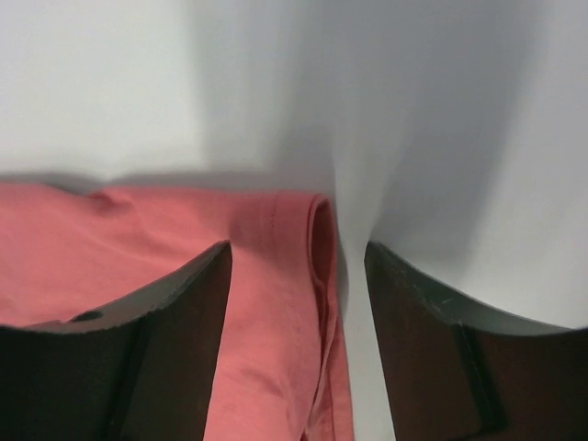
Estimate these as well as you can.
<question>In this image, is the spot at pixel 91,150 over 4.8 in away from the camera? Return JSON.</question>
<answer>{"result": true}</answer>
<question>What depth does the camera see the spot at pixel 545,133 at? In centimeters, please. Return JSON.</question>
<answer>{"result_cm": 13.3}</answer>
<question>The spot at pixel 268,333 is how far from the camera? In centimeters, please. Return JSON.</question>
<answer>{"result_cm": 18.3}</answer>
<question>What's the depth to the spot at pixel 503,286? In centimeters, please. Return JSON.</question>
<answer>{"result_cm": 16.3}</answer>
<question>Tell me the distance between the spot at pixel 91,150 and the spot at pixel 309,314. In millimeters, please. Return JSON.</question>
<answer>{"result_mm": 157}</answer>
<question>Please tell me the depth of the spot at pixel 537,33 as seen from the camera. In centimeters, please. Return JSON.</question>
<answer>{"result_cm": 12.1}</answer>
